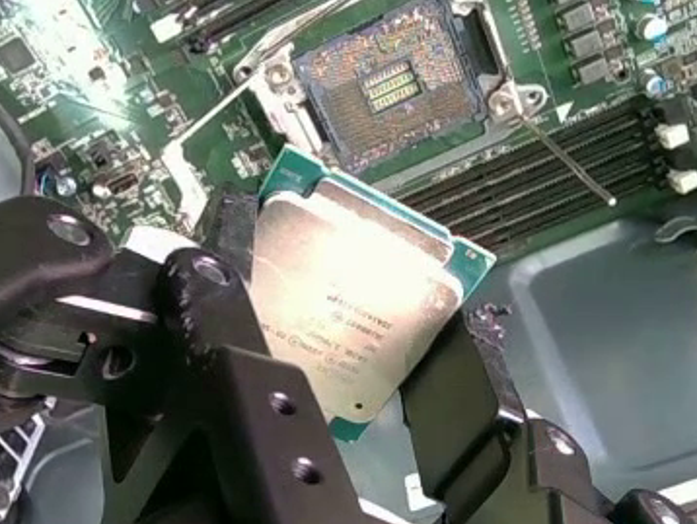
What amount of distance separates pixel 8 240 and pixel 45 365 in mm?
20

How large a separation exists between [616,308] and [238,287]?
0.688ft

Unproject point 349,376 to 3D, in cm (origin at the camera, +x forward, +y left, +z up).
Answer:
(15.3, 0.0, -2.3)

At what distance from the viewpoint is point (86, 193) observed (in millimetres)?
313

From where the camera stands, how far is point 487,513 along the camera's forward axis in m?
0.114

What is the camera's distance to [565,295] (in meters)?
0.309

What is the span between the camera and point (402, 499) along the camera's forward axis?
24.8 cm

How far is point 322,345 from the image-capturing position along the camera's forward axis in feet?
0.491

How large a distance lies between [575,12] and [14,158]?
0.743 feet

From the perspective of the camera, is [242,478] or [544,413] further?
[544,413]

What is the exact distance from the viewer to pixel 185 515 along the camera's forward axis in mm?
76

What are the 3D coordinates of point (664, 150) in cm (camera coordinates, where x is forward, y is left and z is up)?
(30.6, -12.0, 4.2)

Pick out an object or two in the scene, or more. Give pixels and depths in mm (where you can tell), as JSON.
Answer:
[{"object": "thin wire lever", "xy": [571, 162]}, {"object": "cpu", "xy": [355, 302], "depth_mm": 147}]

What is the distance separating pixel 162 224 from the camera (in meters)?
0.321

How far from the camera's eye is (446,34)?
288 millimetres

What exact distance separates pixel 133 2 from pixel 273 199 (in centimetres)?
17.2

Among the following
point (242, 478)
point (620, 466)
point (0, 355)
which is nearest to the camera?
point (242, 478)

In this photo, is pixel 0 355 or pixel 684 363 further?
pixel 684 363
